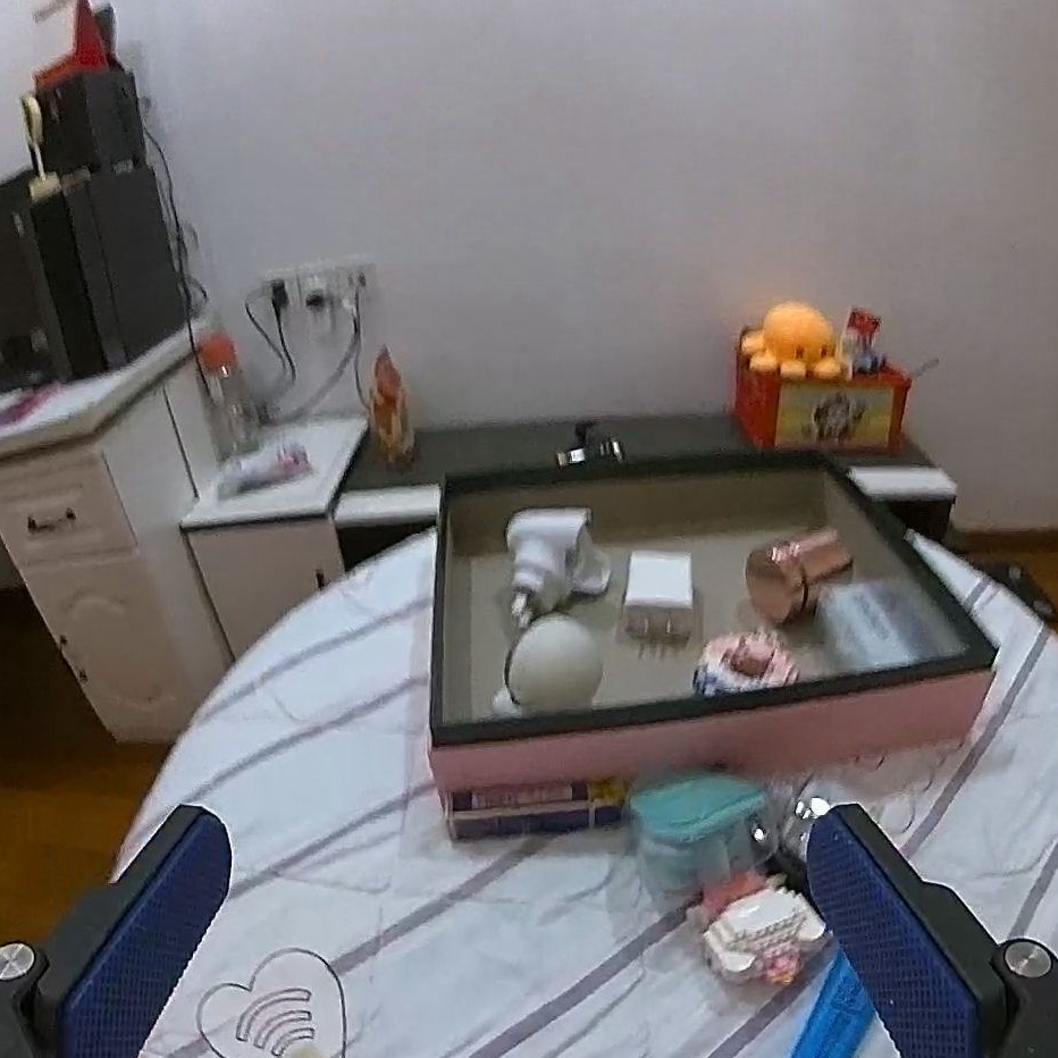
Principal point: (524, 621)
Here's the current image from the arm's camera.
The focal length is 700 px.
**Using a camera-centered coordinate system with x right, y down, z forward, where is the copper cylinder, in centimetres?**
(15.4, -1.9, 37.5)

